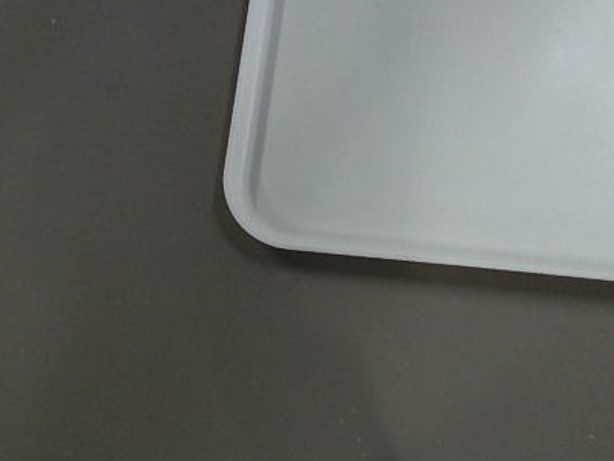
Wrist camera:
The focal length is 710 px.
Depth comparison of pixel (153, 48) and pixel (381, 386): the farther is pixel (153, 48).
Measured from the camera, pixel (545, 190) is 328 mm away.
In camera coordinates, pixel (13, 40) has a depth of 376 mm.
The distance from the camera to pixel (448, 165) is 336 mm.
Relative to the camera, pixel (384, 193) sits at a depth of 335 mm.
